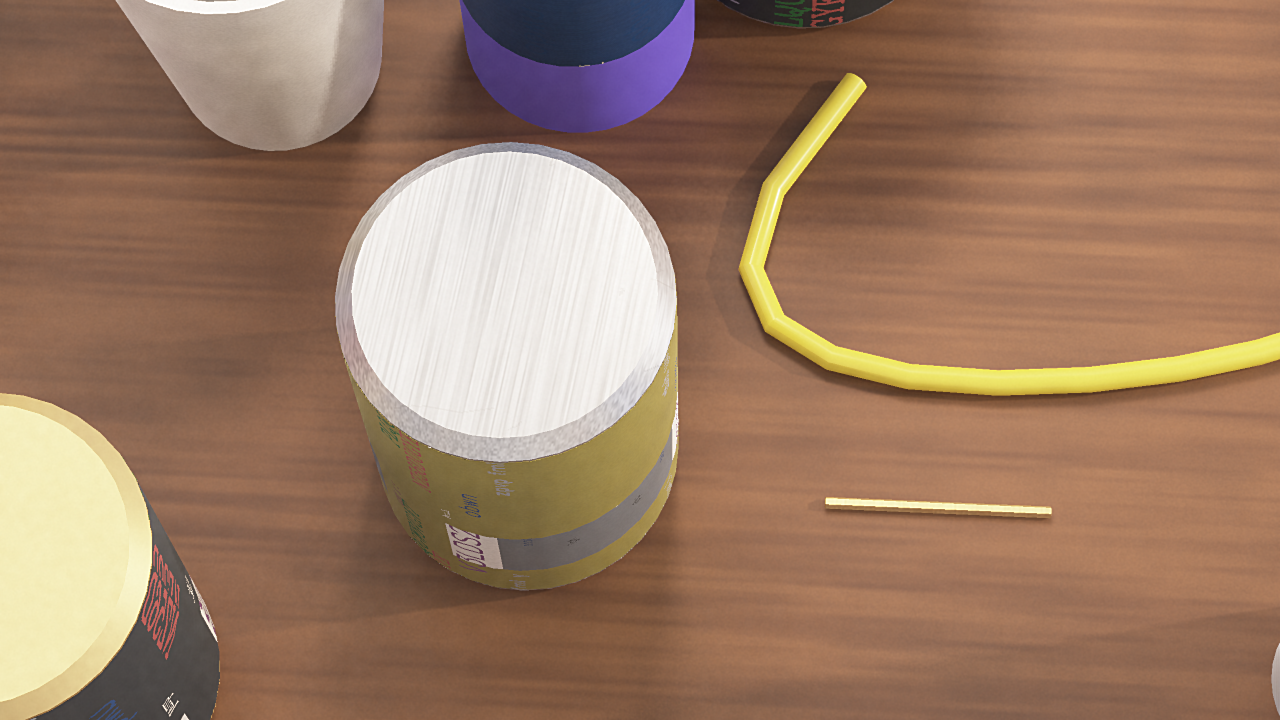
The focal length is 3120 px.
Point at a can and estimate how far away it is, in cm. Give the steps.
Location: (515, 362)
Endpoints: (348, 370), (677, 362)
Apparent size = √((677 − 348)² + (370 − 362)²) = 329 px
True size ≈ 7.2 cm
Depth = focal length × true size / apparent size = 3120 × 7.2 / 329 = 68.3 cm
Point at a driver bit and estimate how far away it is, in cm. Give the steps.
Location: (938, 507)
Endpoints: (825, 502), (1051, 512)
Apparent size = √((1051 − 825)² + (512 − 502)²) = 226 px
True size ≈ 5.5 cm
Depth = focal length × true size / apparent size = 3120 × 5.5 / 226 = 75.9 cm
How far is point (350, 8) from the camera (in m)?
0.73
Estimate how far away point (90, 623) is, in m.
0.65
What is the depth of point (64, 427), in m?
0.66
